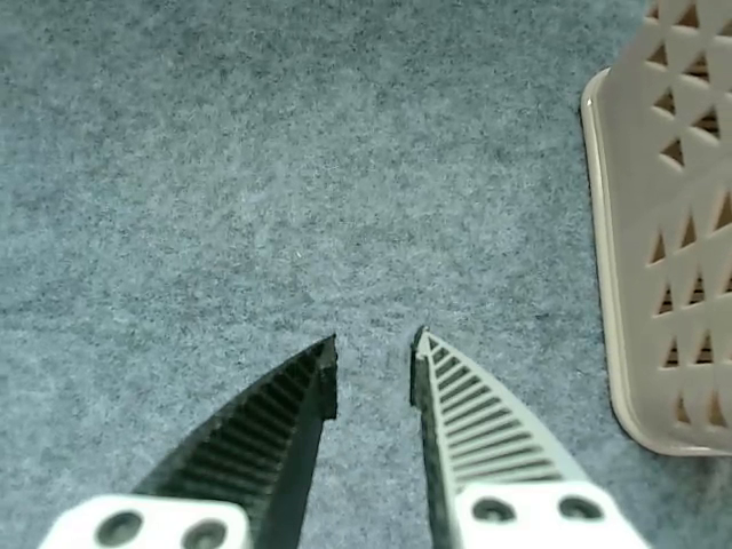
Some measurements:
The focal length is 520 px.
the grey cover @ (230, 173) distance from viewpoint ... 0.199 metres
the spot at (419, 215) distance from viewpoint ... 0.193 metres
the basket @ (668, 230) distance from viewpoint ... 0.147 metres
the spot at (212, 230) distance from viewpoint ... 0.194 metres
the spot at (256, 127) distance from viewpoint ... 0.203 metres
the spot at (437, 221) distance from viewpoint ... 0.192 metres
